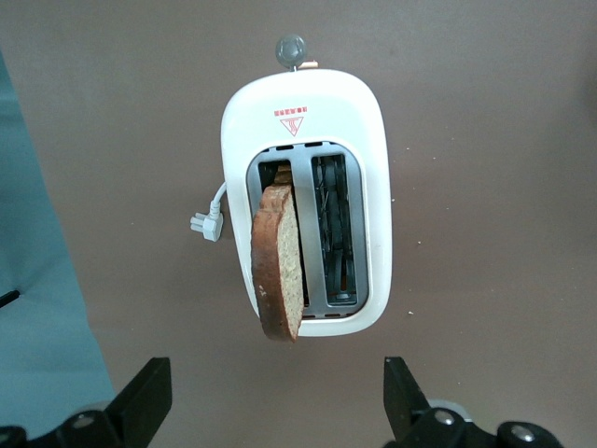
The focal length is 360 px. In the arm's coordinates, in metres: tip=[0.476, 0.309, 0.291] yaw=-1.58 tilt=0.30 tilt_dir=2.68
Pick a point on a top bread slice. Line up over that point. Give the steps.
Top bread slice: at (276, 270)
Going straight down, the gripper lands at: (312, 242)
Offset right in the image ≈ -0.014 m
Offset up in the image ≈ 0.012 m, ignoring height (the point only appears below the landing spot because of the viewpoint)
Image right, in the arm's axes = (cos(yaw), sin(yaw)) = (cos(-1.58), sin(-1.58)) = (-0.009, -1.000)
Image up, in the arm's axes = (-sin(yaw), cos(yaw)) = (1.000, -0.009)
Move = offset right × image right + offset up × image up = -0.014 × (-0.009, -1.000) + 0.012 × (1.000, -0.009) = (0.012, 0.014) m
Goal = tip + move = (0.476, 0.309) + (0.012, 0.014) = (0.488, 0.323) m
Length of the move = √(0.012² + 0.014²) = 0.018 m
Lined up to begin with (within 0.02 m)? 0.018 < 0.02, so yes
